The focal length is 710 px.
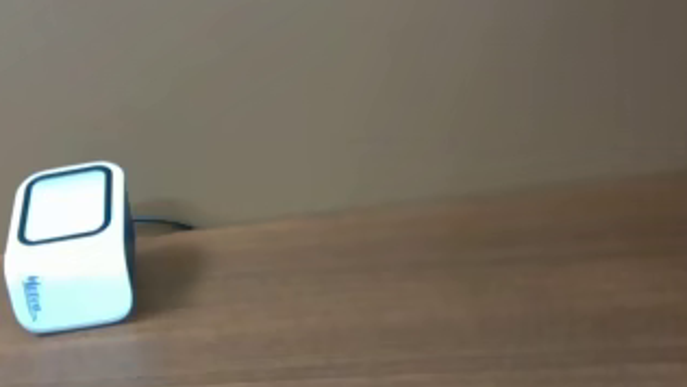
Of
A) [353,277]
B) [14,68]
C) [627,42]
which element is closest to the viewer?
[353,277]

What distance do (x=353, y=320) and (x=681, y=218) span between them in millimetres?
262

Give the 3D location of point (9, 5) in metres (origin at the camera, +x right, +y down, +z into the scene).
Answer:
(-0.271, -0.156, 0.546)

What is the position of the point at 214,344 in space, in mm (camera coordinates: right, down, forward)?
(-86, 100, 457)

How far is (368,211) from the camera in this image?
63.3 cm

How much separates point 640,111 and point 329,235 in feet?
0.876

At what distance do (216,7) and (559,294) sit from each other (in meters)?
0.329

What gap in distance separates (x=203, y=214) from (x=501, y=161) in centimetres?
26.0

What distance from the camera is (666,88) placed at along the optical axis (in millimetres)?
622

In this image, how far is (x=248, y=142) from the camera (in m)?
0.610

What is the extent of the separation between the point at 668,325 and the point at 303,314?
0.707ft

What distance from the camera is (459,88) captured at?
0.607 meters

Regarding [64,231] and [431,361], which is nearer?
[431,361]

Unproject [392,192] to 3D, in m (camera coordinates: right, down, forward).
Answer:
(0.039, 0.000, 0.638)

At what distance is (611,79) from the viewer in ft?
2.020

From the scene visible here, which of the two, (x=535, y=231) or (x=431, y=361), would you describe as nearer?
(x=431, y=361)

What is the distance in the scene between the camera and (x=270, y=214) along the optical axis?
638 millimetres

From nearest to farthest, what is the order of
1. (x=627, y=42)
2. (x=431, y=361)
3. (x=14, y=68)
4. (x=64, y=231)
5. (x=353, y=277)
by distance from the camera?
1. (x=431, y=361)
2. (x=64, y=231)
3. (x=353, y=277)
4. (x=14, y=68)
5. (x=627, y=42)

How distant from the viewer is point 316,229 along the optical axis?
0.609 metres

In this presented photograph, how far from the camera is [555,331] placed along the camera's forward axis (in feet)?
1.467

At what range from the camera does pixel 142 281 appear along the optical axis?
1.792 ft

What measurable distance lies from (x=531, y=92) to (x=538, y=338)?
0.240 metres
